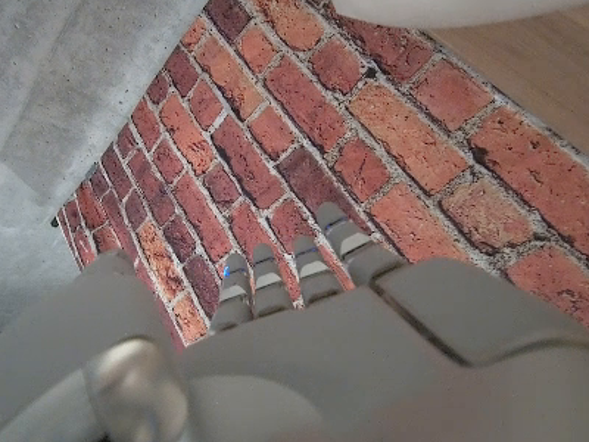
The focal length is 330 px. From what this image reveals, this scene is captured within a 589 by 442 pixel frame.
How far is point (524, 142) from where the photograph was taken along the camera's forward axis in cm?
46.5

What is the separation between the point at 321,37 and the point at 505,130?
0.292m

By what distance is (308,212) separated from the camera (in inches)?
21.78

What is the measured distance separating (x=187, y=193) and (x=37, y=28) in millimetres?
403

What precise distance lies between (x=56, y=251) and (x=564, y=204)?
1.244 metres

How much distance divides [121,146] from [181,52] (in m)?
0.249

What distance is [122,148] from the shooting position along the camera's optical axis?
28.73 inches

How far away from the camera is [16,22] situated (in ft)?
1.693

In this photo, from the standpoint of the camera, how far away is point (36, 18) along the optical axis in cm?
53.3

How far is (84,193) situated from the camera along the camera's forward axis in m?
0.780

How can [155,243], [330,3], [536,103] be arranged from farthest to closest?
[155,243] → [330,3] → [536,103]

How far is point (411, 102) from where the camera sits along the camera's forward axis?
51.6cm

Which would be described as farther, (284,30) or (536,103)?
(284,30)

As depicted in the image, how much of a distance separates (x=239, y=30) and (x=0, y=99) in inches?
20.01

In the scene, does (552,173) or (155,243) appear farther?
(155,243)

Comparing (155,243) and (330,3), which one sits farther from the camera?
(155,243)

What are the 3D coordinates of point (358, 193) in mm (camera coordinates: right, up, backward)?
(90, 37, -529)

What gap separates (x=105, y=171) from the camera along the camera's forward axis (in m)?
0.754

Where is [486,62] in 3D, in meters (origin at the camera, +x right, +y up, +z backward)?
(0.218, 0.171, -0.455)

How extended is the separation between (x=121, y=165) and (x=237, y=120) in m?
0.334

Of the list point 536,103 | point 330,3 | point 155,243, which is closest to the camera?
point 536,103

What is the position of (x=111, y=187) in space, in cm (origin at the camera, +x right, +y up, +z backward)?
(-45.6, 7.7, -74.3)

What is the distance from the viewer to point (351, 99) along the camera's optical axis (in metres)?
0.550
